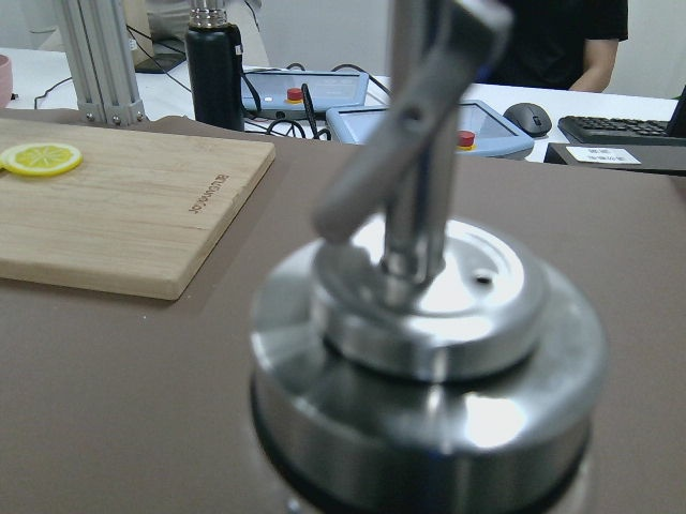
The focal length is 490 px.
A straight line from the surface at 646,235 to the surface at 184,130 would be 47.0 centimetres long.
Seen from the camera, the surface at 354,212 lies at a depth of 13.4 centimetres.
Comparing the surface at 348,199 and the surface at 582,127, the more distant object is the surface at 582,127.
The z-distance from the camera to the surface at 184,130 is 55.6 centimetres.
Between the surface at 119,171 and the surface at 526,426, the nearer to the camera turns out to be the surface at 526,426.
